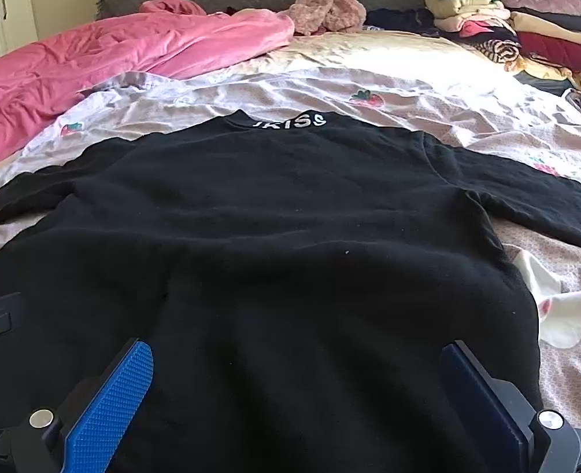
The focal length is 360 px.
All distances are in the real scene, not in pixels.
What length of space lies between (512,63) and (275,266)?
169.7 cm

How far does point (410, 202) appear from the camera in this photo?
0.927 feet

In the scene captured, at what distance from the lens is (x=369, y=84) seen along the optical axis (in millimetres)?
617

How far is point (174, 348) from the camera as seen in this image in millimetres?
192

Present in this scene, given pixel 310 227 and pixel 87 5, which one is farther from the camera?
pixel 87 5

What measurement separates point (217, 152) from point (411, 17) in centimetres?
177.9

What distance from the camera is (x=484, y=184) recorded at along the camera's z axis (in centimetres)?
30.8

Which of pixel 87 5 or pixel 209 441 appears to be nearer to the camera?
pixel 209 441

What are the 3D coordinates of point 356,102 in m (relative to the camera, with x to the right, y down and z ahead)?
(0.103, -0.210, 0.524)

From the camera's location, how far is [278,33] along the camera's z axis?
1083mm

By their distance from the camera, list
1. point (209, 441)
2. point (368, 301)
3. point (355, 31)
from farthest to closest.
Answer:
point (355, 31), point (368, 301), point (209, 441)

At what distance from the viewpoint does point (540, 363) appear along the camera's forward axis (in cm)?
16.8

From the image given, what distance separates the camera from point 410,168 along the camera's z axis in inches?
13.35

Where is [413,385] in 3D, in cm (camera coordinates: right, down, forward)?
(6.3, 7.6, 16.3)

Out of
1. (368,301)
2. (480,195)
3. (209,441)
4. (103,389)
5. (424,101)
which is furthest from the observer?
(424,101)

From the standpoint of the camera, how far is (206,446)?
14.8 centimetres

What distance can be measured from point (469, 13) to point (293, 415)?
1.842 metres

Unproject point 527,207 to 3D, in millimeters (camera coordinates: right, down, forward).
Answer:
(209, -27, 263)

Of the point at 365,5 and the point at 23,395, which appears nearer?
the point at 23,395

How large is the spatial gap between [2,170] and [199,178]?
0.437 metres

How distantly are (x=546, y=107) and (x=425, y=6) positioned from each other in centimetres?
160.6

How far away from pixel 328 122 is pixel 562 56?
5.506 ft

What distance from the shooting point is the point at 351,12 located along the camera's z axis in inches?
57.52
